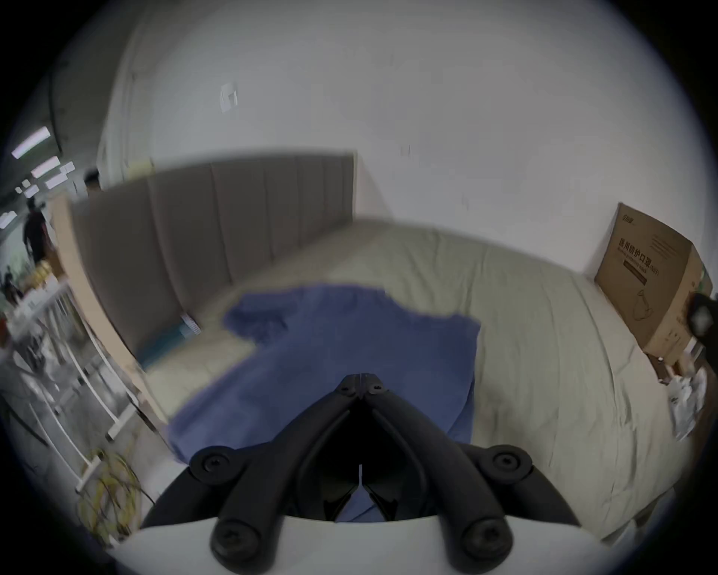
Along the viewing direction, how far away is the spot at (x=512, y=441)? I need it in centimeters. Round it. Number only.
20
Estimate the camera's range to the spot at (x=506, y=287). I need it in centimeters. Round it. Number only.
58
Find the distance between the spot at (x=208, y=257) and the spot at (x=187, y=335). I need it in centimeters. Round it. Number only.
19
